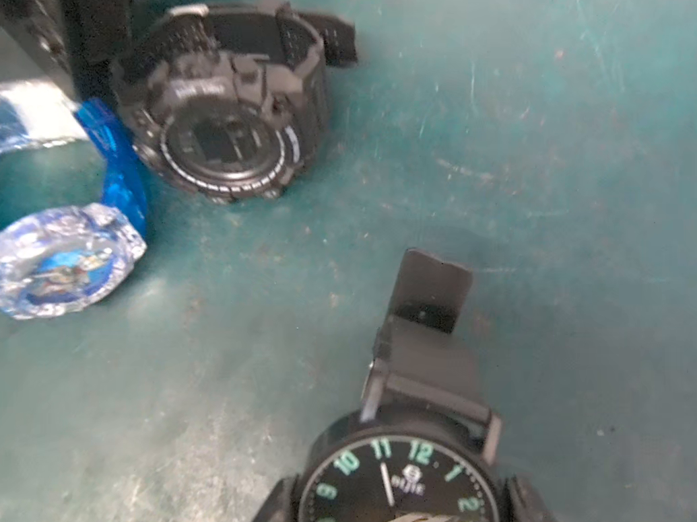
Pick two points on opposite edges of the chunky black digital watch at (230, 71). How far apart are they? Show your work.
Actual span ≈ 7.2 cm
Edge pixels: (186, 190), (255, 5)
Span in pixels = sqrt((255 - 186)^2 + (190 - 5)^2) = 197 px
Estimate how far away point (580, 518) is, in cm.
15.6
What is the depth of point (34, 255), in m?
0.132
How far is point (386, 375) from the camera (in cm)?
10.0
